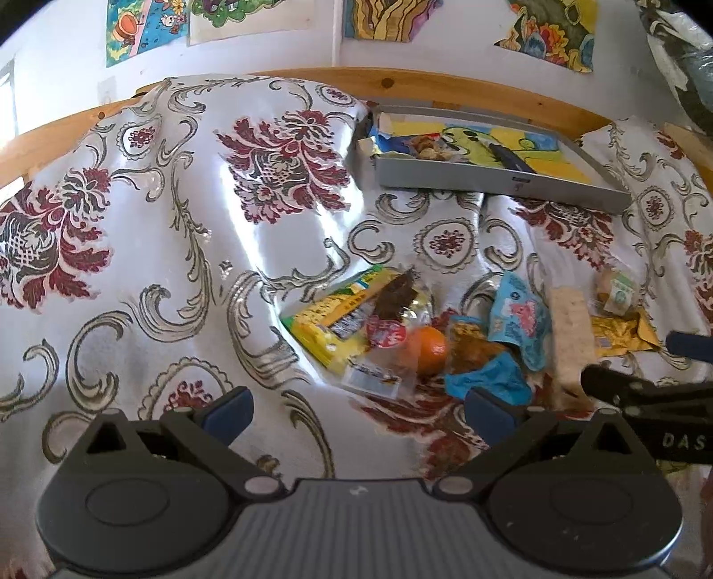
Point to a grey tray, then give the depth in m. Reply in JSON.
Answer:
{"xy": [489, 178], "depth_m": 0.330}

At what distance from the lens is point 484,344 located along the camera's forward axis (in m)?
0.225

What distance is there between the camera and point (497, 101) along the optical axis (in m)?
0.465

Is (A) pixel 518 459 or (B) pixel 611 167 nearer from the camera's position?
(A) pixel 518 459

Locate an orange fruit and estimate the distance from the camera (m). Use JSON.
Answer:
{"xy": [428, 349], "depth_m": 0.218}

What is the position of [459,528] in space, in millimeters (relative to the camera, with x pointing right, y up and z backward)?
(17, -38, -46)

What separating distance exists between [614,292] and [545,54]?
541 millimetres

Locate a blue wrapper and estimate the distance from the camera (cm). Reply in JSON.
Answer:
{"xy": [518, 318], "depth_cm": 24.7}

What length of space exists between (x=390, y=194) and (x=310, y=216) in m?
0.112

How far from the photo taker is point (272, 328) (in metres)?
0.199

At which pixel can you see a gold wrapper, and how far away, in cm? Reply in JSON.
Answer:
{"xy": [621, 336], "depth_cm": 24.1}

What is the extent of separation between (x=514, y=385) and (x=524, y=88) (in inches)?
24.30

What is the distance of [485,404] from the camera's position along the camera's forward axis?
115mm

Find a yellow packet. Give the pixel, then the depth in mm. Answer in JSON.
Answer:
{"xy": [327, 322], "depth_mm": 226}

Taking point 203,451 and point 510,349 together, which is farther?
point 510,349

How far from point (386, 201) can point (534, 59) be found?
504mm

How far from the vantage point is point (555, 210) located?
330 mm

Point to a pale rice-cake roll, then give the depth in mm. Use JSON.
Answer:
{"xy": [569, 332], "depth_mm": 218}

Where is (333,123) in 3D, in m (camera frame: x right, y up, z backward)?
(-0.033, 0.234, -0.367)

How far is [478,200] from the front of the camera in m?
0.339

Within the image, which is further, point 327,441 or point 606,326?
point 606,326

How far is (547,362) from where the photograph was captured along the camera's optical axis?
23.4 cm

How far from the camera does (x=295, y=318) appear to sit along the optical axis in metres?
0.222
